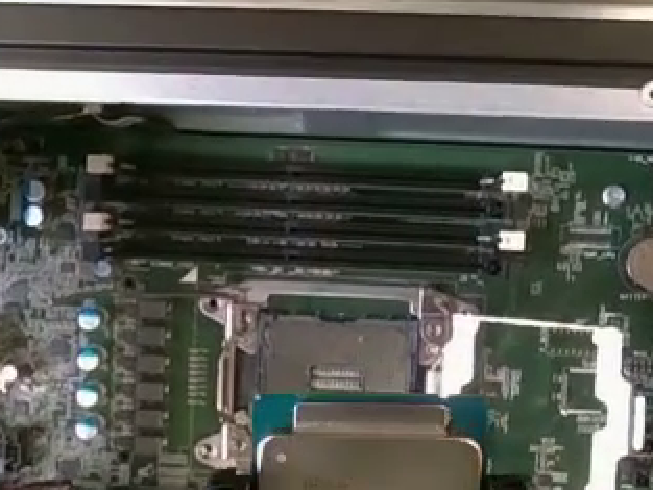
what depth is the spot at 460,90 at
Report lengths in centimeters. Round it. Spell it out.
sixteen centimetres
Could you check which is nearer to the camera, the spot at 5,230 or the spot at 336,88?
the spot at 336,88
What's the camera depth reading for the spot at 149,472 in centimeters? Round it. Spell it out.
thirty-one centimetres
